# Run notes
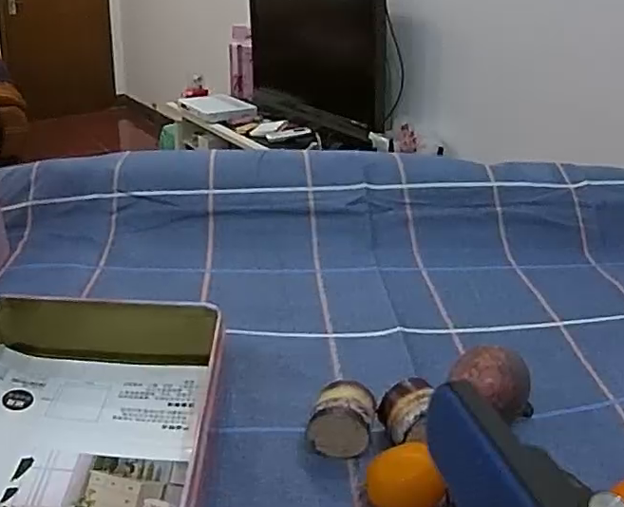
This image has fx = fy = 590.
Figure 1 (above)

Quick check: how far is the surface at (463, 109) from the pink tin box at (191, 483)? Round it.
160 cm.
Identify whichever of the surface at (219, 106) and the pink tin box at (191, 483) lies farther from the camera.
The surface at (219, 106).
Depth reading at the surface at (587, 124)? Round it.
129 cm.
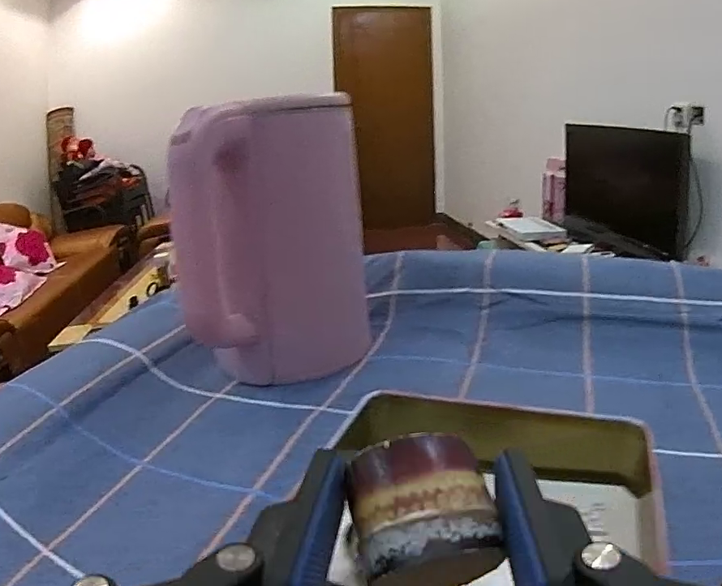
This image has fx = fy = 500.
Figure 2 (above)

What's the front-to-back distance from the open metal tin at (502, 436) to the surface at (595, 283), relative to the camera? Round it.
16 cm.
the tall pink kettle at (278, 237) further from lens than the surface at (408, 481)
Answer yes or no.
Yes.
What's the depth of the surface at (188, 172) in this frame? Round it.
28 cm.
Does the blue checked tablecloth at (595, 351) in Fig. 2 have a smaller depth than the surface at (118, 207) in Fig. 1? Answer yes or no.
Yes.
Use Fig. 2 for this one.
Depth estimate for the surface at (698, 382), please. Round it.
32 cm.
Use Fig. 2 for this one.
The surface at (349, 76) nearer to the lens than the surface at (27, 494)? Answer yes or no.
No.
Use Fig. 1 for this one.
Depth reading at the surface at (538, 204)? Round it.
53 cm.
